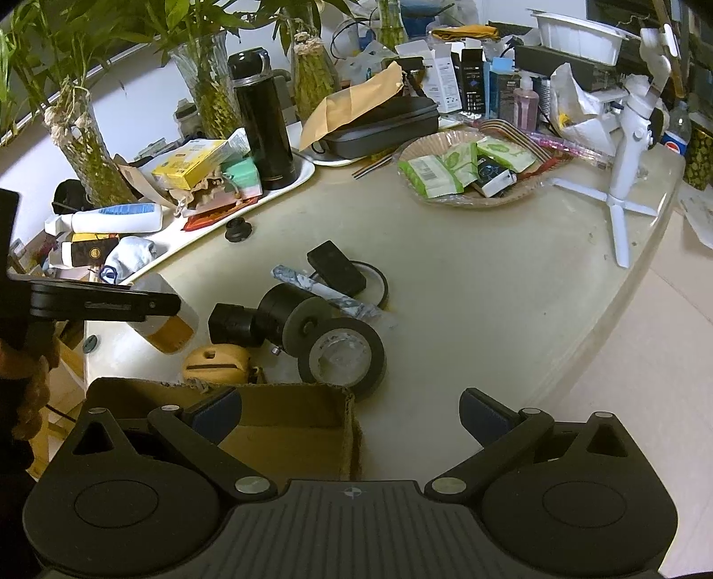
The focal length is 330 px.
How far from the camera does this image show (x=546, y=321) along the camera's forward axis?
0.294 metres

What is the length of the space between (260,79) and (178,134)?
0.638 m

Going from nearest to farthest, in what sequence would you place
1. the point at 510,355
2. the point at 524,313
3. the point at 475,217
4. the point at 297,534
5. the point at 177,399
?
1. the point at 297,534
2. the point at 177,399
3. the point at 510,355
4. the point at 524,313
5. the point at 475,217

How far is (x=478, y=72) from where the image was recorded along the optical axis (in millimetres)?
575

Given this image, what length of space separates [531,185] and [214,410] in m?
0.465

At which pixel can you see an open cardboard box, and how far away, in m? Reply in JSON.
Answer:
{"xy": [289, 428], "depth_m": 0.246}

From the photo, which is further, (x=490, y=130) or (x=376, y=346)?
(x=490, y=130)

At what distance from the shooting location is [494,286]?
333mm

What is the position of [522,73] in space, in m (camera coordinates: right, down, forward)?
(0.326, -0.434, 0.500)

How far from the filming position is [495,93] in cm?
56.8

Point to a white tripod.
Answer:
(624, 147)

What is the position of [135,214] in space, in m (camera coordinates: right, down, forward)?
(-0.369, -0.132, 0.461)

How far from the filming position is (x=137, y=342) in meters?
0.348

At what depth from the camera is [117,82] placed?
69.6 centimetres

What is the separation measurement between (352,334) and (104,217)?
0.472 metres

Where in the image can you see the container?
(164, 321)

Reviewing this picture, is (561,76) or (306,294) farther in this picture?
(561,76)

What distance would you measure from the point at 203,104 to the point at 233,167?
0.165 meters

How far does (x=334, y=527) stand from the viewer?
0.141 feet

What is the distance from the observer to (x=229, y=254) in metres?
0.436
